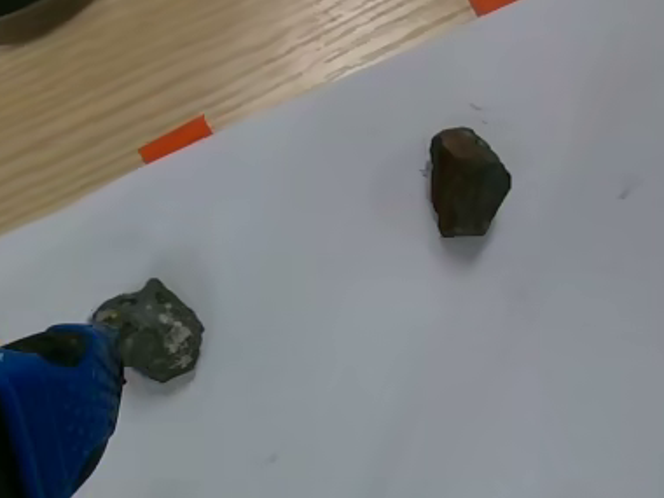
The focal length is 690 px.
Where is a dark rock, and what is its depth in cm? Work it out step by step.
Position in the image: (469, 180)
Edge pixels: (470, 130), (470, 235)
Apparent span = 235 − 130 = 105 px
Physical span ≈ 2.7 cm
Distance = focal length × physical span / apparent span = 690 × 2.7 / 105 = 17.7 cm
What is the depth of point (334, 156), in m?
0.188
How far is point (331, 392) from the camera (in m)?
0.183
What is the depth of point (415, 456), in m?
0.182
